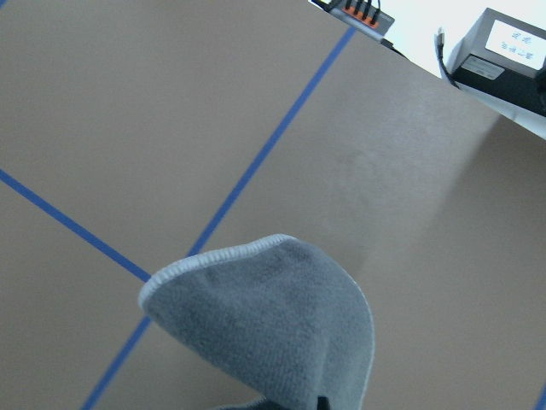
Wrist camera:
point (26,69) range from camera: 50 centimetres
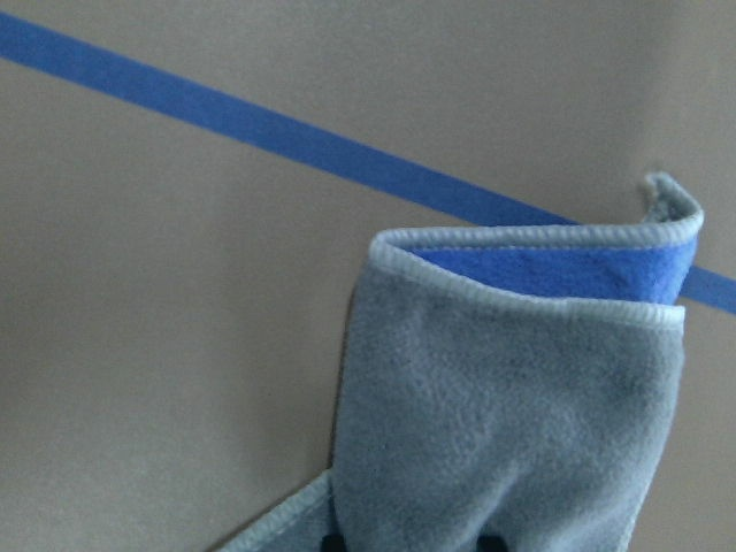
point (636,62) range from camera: 15 centimetres
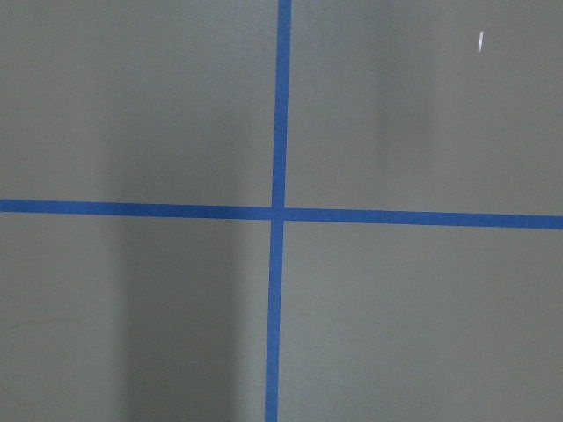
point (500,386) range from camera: 31 centimetres
